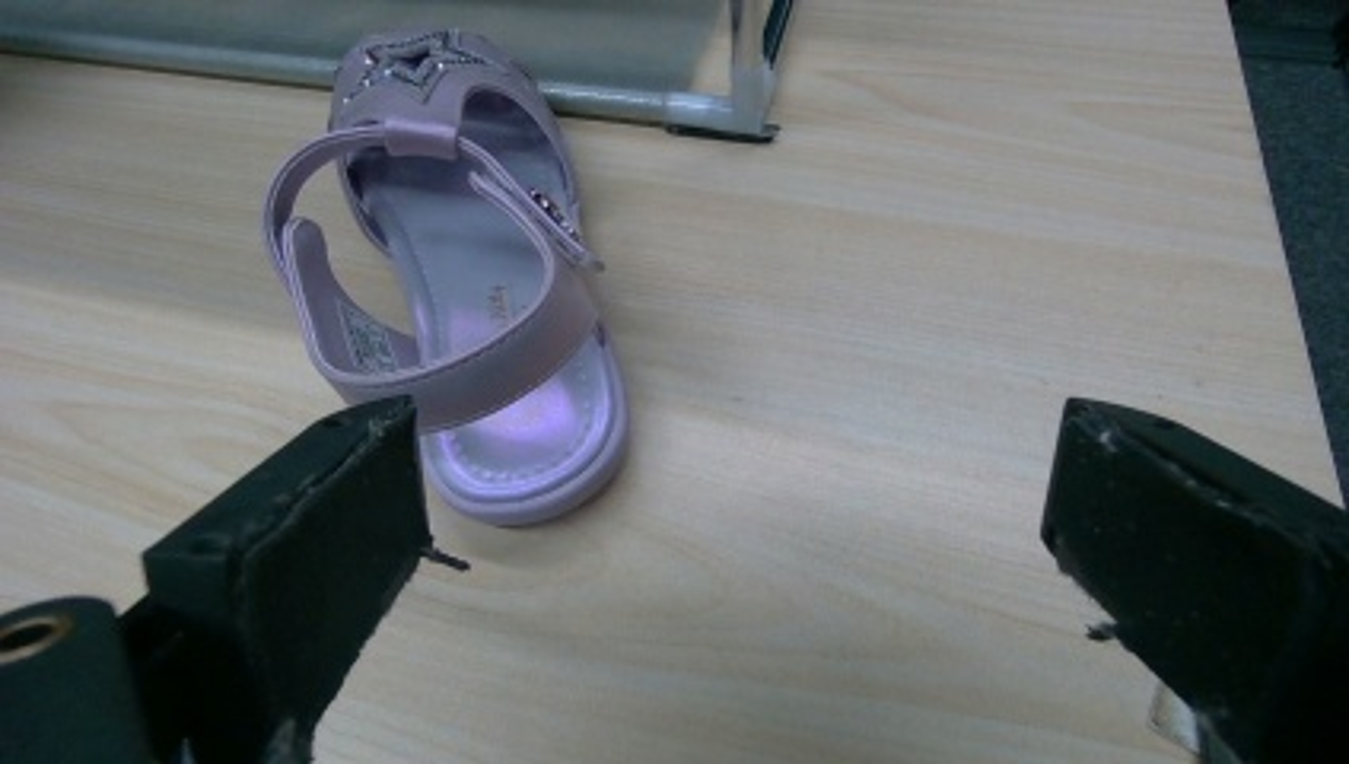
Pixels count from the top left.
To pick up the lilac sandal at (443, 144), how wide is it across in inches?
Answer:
2.5
